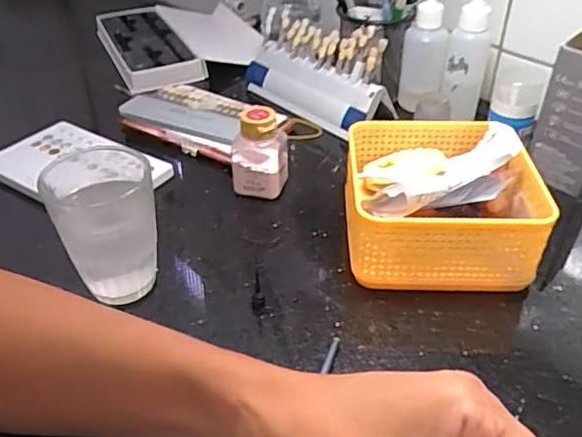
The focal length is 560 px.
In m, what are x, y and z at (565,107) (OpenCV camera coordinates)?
(0.224, -0.090, 0.462)

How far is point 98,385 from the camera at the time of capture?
0.256 meters

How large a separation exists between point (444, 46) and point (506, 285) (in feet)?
0.964

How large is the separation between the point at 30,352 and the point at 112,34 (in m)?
0.571

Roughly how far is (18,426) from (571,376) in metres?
0.311

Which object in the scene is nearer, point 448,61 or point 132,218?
point 132,218

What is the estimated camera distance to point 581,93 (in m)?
0.447

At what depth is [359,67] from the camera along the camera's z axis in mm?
562

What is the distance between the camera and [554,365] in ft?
1.141

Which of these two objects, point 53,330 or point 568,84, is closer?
point 53,330

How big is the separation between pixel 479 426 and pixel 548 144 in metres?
0.354

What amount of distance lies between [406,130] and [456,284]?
0.139 meters

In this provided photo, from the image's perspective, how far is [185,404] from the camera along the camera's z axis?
0.789ft

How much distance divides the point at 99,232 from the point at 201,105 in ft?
0.877

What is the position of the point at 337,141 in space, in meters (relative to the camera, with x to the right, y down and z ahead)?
(0.047, -0.079, 0.578)

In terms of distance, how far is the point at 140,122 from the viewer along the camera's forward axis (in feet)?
1.841

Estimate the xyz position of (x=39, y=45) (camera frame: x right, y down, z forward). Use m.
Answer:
(-0.547, -0.377, 1.224)

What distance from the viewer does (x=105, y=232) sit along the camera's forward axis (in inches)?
13.85

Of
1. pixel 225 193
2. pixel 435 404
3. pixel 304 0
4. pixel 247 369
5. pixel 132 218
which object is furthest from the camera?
pixel 304 0

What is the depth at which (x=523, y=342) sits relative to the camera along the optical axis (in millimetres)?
364

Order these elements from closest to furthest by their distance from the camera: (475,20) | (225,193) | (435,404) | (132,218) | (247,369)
1. (435,404)
2. (247,369)
3. (132,218)
4. (225,193)
5. (475,20)

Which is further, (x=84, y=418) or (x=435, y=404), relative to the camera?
(x=84, y=418)

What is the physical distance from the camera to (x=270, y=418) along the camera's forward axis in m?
0.218
